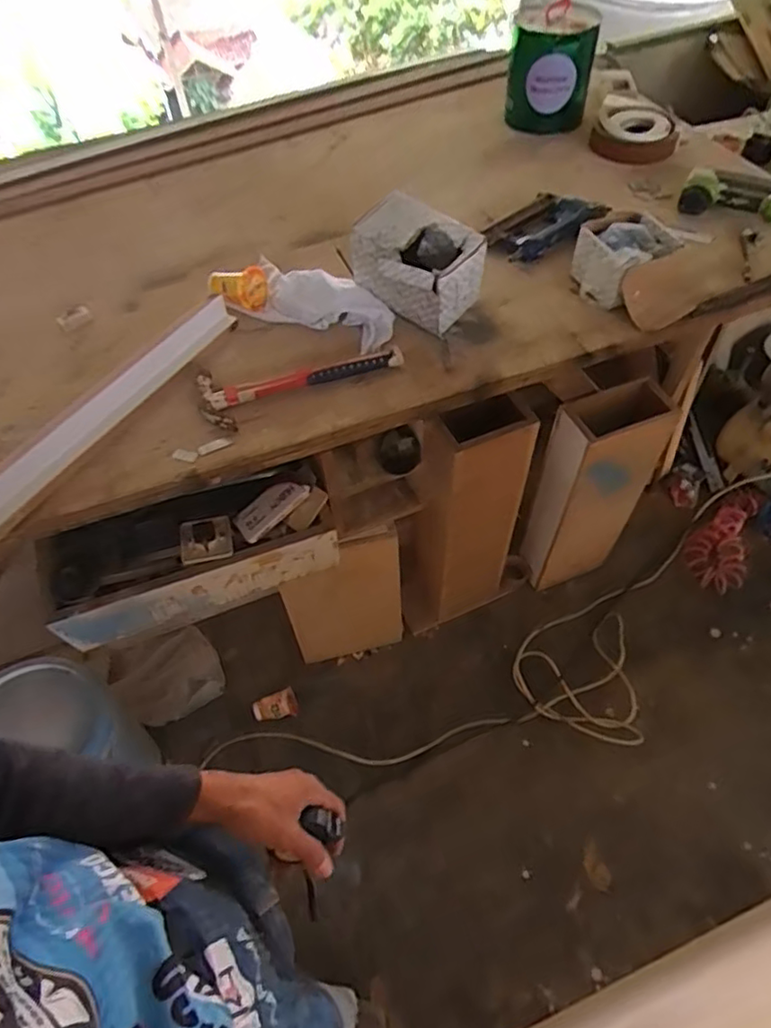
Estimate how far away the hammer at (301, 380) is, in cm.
95.3
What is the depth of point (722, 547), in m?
1.595
